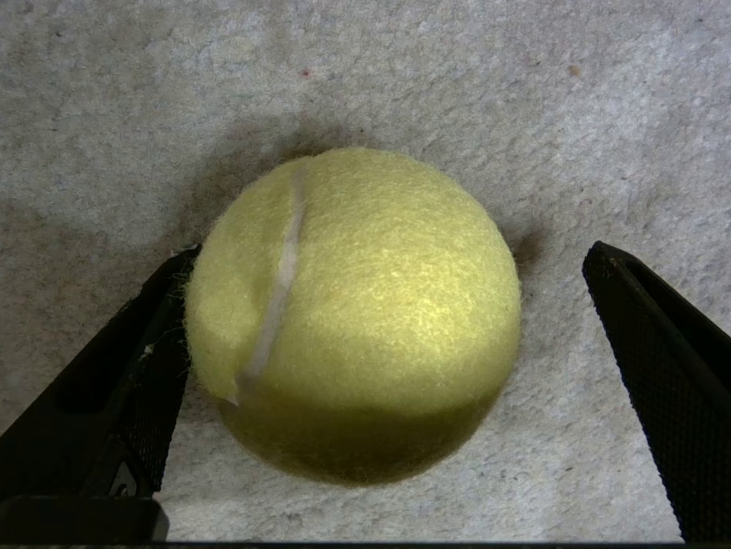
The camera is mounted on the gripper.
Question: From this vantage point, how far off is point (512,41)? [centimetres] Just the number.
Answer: 14.3

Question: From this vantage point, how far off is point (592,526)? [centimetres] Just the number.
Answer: 23.7

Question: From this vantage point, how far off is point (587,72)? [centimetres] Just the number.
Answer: 15.3

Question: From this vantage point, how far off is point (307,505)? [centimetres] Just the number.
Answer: 18.4

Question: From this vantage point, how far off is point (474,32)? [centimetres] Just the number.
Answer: 13.9

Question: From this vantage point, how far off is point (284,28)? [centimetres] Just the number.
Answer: 12.5

